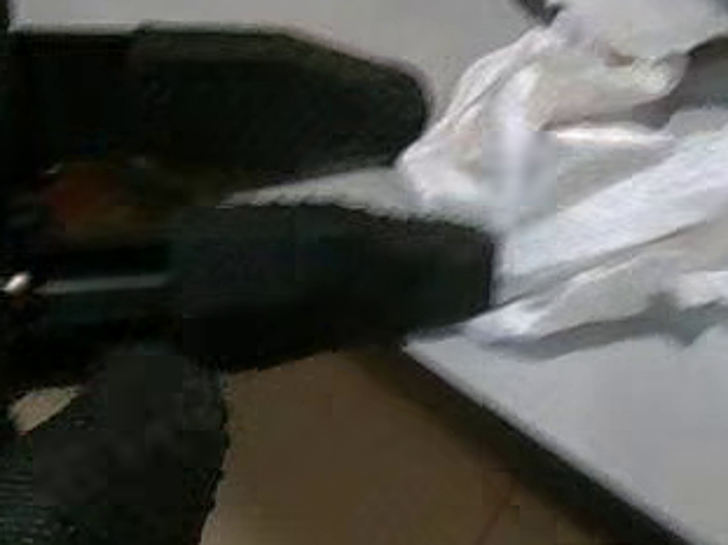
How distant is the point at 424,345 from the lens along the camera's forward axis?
0.151m

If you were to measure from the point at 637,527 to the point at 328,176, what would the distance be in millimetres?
89

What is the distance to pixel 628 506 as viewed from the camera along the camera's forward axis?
0.423ft

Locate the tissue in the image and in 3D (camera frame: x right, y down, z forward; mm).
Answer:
[717, 204], at (54, -10, 139)

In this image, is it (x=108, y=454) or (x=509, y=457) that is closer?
(x=108, y=454)

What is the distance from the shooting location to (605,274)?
14.3 centimetres

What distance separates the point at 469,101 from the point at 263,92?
37 mm

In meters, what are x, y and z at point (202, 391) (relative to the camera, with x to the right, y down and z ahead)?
(-0.016, 0.012, 0.096)

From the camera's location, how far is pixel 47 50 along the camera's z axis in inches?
6.66

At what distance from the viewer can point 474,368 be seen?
149mm

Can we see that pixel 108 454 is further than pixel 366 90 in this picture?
No

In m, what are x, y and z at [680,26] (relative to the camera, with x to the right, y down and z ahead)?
(0.066, -0.051, 0.192)

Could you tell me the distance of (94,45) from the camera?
17.1cm

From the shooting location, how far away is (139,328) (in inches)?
5.62

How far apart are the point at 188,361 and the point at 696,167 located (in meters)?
0.088

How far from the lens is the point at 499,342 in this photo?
5.96 inches

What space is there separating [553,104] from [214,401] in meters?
0.095
